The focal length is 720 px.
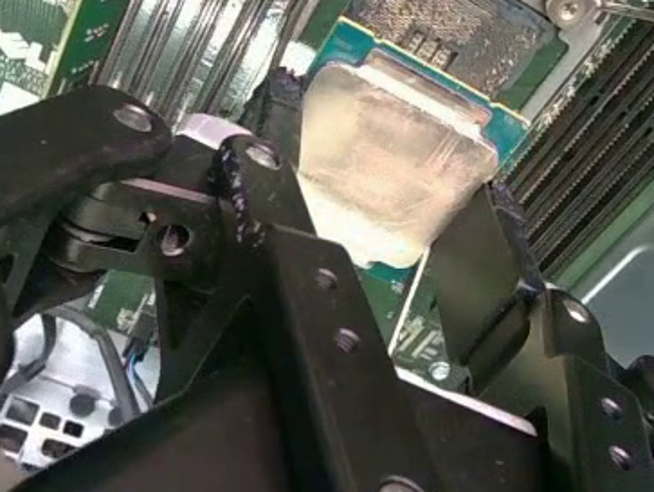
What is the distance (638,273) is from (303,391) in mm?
181

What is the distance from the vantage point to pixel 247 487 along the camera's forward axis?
0.216 feet

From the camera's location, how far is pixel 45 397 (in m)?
0.301

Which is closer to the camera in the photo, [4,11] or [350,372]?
[350,372]

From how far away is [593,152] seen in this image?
0.688 ft

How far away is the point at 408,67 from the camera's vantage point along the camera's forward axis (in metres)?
0.137

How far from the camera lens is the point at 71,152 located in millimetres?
91

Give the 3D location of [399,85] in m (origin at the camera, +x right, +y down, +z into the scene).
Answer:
(0.014, -0.031, 0.137)

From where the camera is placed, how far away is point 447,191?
0.493 ft

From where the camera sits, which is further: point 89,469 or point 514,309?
point 514,309

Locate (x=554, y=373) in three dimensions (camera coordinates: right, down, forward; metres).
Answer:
(0.032, 0.018, 0.102)

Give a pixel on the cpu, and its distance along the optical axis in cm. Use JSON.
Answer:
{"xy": [391, 148], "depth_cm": 14.4}

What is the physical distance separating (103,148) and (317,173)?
0.198 feet

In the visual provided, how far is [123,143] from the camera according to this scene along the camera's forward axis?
98 millimetres

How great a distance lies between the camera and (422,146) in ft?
0.471

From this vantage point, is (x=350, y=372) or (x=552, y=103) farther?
(x=552, y=103)

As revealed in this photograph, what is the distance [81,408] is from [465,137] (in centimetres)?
22.8

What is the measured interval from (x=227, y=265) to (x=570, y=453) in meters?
0.050
